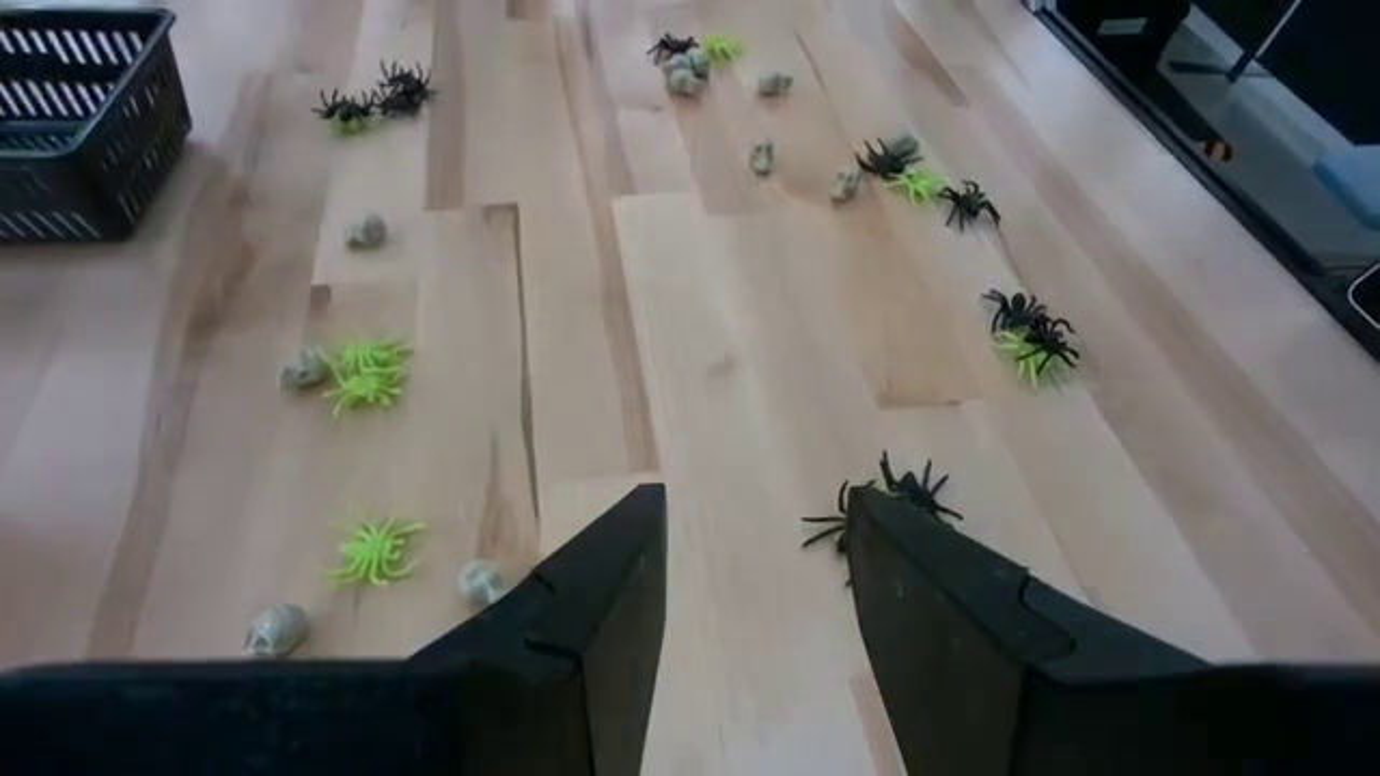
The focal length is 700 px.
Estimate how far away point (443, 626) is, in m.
0.211
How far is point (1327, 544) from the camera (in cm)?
24.6
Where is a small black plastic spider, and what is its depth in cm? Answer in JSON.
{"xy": [971, 203], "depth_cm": 34.7}
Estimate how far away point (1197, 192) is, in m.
0.369
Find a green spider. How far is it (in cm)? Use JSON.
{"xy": [376, 546], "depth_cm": 22.2}
